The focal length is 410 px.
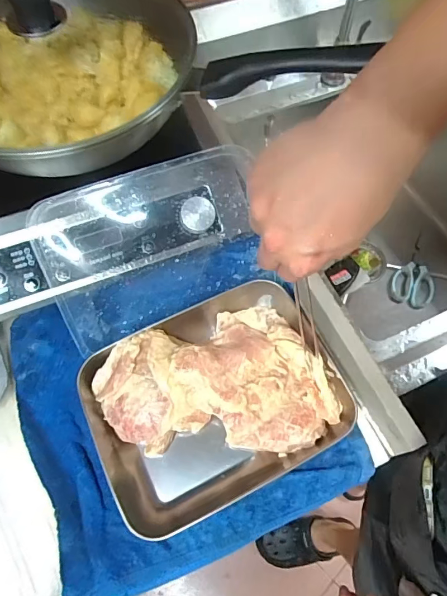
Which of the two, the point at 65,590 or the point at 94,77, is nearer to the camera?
the point at 65,590

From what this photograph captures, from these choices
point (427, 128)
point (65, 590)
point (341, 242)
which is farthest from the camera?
point (65, 590)

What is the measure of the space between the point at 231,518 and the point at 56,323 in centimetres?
29.8

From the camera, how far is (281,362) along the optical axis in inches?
17.95

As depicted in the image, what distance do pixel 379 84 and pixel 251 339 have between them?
0.298 metres

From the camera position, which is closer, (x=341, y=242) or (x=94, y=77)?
(x=341, y=242)

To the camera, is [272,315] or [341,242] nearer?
[341,242]

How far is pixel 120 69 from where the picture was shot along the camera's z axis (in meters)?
0.477

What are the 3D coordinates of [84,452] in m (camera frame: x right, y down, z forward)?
(-0.150, 0.167, 0.438)

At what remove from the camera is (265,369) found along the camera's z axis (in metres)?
0.445

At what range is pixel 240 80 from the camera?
1.320 ft

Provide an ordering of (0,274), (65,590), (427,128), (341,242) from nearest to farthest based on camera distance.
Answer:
(427,128), (341,242), (65,590), (0,274)

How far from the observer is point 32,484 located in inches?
17.14

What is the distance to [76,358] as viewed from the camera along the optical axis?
1.580 feet

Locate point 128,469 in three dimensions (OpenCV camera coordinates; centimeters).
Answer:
(-9.9, 18.0, 42.5)

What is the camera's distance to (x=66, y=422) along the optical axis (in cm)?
45.2

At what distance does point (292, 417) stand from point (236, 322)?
124mm

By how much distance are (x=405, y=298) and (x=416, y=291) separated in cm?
3.2

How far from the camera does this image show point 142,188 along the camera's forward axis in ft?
1.417

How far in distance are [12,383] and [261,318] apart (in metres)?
0.303

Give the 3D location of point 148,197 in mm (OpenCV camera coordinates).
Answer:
(-81, -107, 436)

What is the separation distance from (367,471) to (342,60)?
0.404 metres

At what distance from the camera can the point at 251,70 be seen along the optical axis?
0.396m
